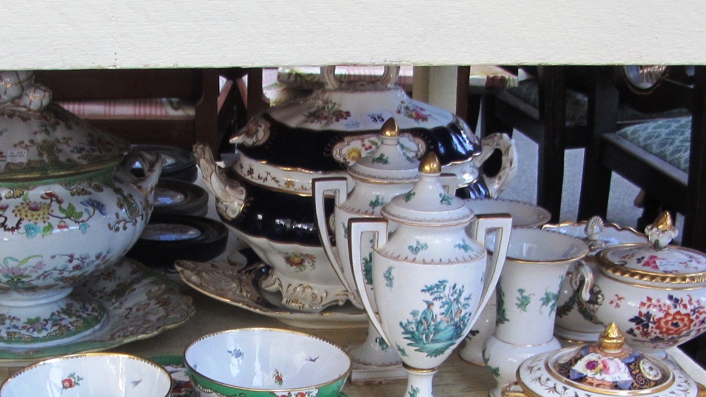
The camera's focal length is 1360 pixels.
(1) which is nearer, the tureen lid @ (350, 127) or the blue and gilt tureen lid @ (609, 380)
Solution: The blue and gilt tureen lid, it seems.
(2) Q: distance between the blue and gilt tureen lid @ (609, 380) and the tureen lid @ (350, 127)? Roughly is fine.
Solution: Looks like 13 in.
